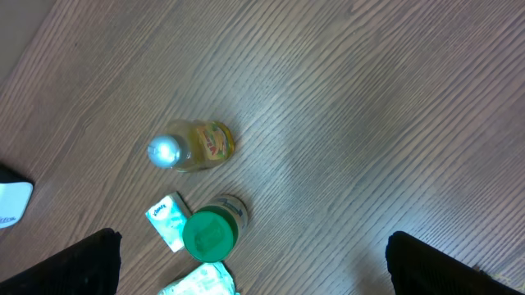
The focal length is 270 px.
fingertips to the jar lid at [208, 238] along approach axis: 18 cm
the jar lid at [208, 238] side relative to gripper (left/right): left
